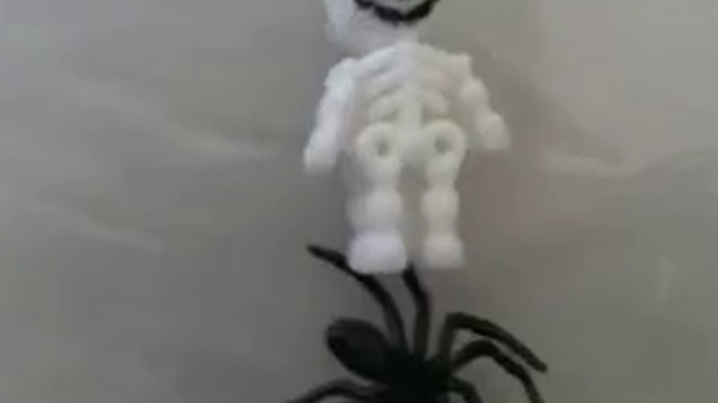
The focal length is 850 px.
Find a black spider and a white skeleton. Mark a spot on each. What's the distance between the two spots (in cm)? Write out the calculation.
Black spider: pixel (411, 378), depth ≈ 9.2 cm
White skeleton: pixel (401, 96), depth ≈ 8.0 cm
Difference in the image plane ≈ 2.8 cm
Depth difference = 9.2 - 8.0 = 1.2 cm
Straight-line distance = √(difference in the image plane² + depth difference²) = √(2.8² + 1.2²) = 3.0 cm
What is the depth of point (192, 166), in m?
0.09
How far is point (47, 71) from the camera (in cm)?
8.7
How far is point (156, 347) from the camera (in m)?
0.09
